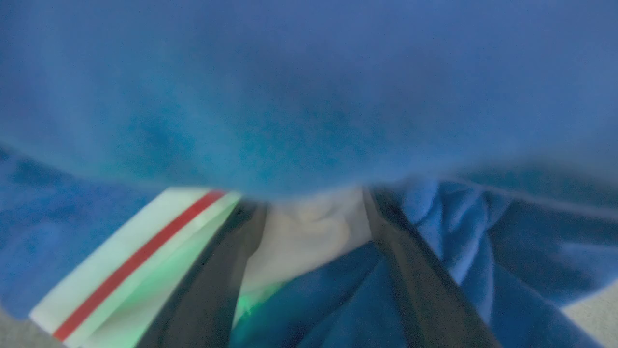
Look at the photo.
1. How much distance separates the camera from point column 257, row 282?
Point column 257, row 282 is at a depth of 0.096 m.
